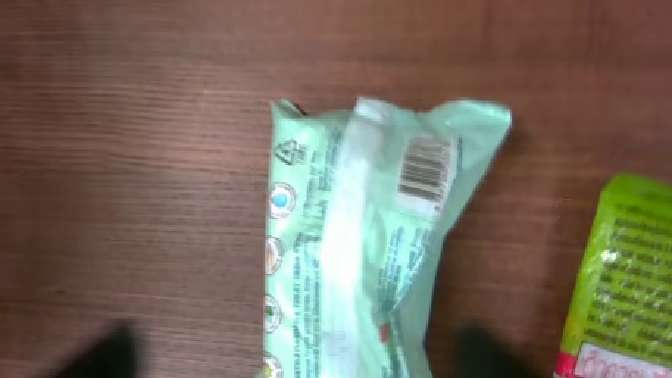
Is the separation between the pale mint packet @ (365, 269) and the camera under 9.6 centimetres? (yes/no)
No
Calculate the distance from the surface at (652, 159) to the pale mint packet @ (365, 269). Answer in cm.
approx 11.3 centimetres
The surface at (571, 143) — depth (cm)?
Depth: 18.2 centimetres.
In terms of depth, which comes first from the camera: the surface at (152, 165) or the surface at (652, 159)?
The surface at (652, 159) is closest.
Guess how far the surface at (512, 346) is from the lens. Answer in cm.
Looks like 18.6 centimetres.
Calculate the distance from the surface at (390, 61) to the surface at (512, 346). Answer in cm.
Around 11.9 centimetres, point to point.
